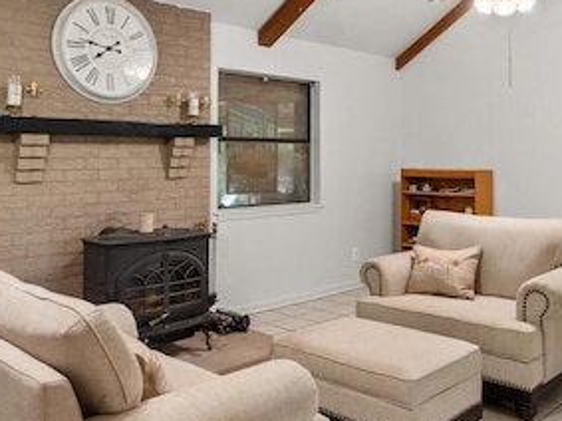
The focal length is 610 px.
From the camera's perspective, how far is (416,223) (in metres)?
6.64

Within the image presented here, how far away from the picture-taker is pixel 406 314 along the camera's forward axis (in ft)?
12.0

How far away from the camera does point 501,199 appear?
6033 millimetres

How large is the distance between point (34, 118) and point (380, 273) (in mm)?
2470

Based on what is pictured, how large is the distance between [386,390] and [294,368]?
32.2 inches

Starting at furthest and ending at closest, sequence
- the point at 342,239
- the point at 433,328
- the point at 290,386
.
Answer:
the point at 342,239 > the point at 433,328 > the point at 290,386

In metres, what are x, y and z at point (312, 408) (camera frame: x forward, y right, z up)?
(2.06, 0.12, -0.64)

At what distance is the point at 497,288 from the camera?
3.88 meters

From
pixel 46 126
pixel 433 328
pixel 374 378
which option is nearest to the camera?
pixel 374 378

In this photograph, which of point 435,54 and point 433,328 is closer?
point 433,328

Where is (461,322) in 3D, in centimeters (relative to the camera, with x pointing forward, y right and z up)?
(340, 103, -63)

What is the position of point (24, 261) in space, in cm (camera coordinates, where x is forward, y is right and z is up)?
(434, -167, -31)

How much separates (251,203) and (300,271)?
859 mm

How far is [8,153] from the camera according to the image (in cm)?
421

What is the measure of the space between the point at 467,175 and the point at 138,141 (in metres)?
3.31

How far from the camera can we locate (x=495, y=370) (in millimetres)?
3295

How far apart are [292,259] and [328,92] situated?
175 centimetres

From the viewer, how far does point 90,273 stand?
14.3ft

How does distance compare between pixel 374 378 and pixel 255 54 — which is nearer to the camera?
pixel 374 378

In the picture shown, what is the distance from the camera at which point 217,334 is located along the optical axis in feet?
15.4

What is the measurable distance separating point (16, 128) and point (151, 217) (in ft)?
3.66

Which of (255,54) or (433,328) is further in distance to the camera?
(255,54)

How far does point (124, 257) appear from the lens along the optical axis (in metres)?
4.27
